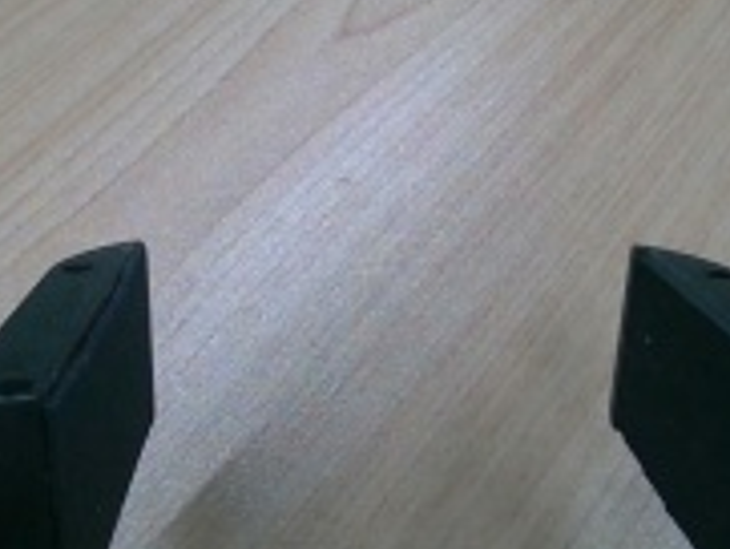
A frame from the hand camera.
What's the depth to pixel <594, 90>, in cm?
Approximately 15.7 cm.
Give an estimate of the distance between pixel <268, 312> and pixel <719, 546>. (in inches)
Approximately 2.8 in.
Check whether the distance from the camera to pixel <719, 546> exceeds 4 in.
No.
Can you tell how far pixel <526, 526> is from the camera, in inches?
Approximately 4.6 in.
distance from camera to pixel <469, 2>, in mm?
Approximately 167 mm.
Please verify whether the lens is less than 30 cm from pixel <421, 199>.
Yes.
